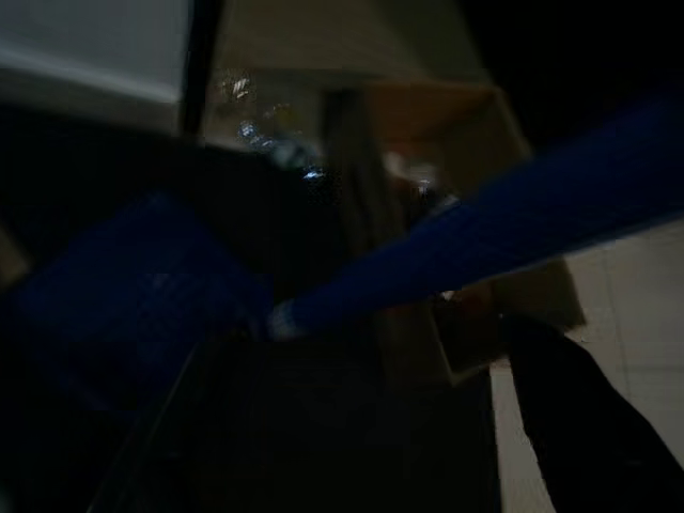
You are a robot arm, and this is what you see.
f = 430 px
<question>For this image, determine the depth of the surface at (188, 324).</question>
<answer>528 millimetres</answer>
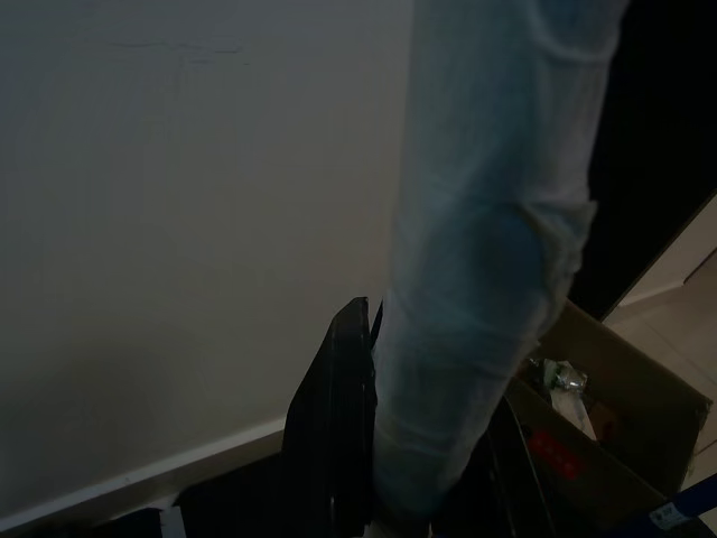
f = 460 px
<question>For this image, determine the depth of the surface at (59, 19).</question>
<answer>250 millimetres</answer>
